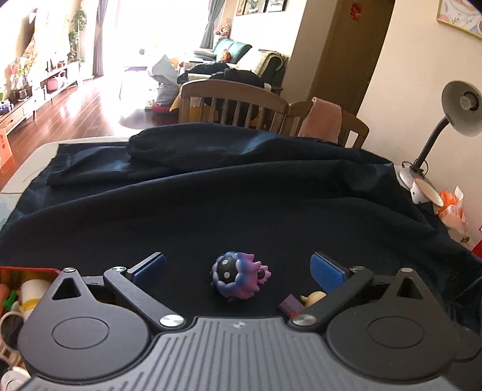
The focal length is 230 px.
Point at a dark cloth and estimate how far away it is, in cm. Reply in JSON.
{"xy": [210, 68], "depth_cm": 188.3}
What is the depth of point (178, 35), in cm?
339.3
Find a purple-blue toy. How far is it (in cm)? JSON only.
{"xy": [236, 276], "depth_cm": 21.2}
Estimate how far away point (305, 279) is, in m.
0.271
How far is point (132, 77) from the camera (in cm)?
291.2
